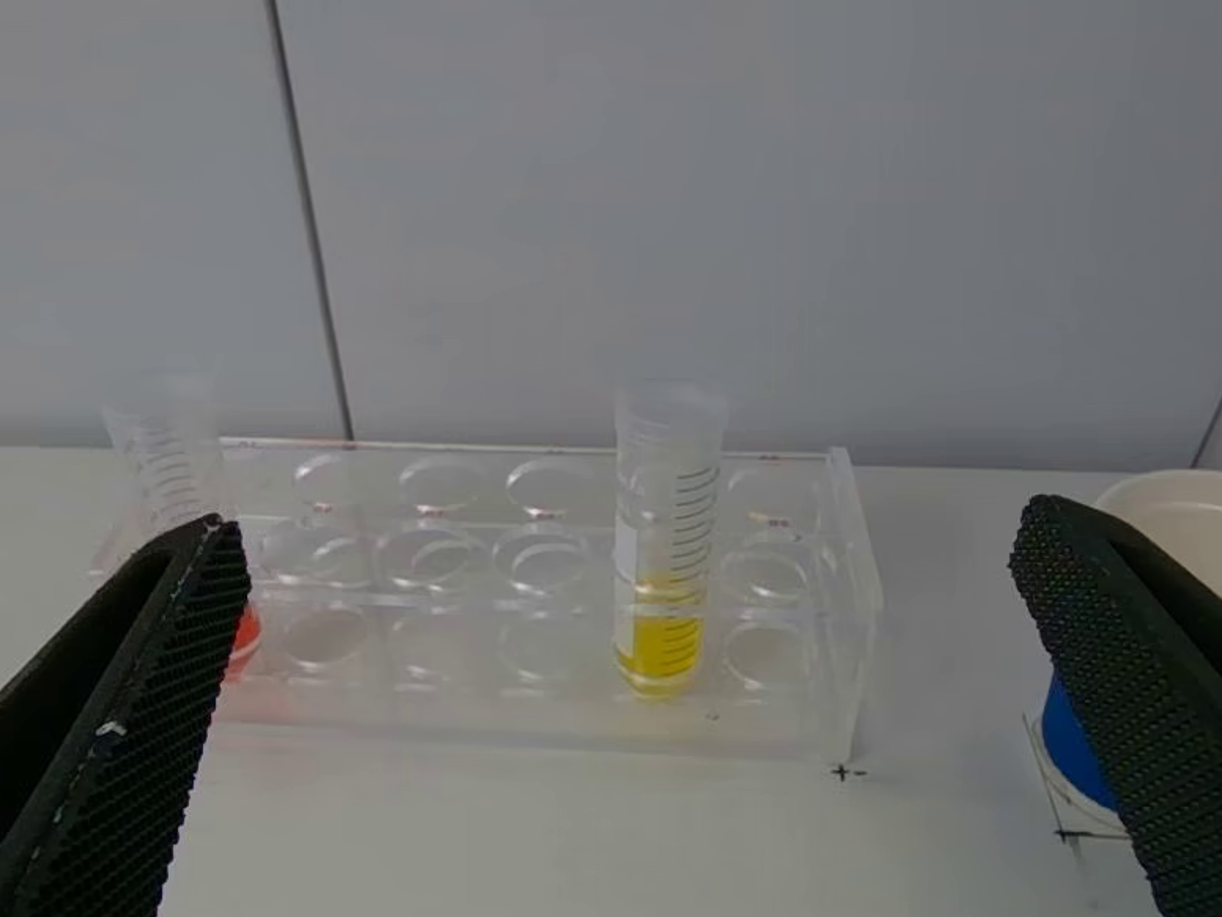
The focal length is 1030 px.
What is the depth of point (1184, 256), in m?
0.41
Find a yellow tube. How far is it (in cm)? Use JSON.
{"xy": [666, 534], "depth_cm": 28.8}
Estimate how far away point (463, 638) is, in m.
0.35
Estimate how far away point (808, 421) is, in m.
0.47
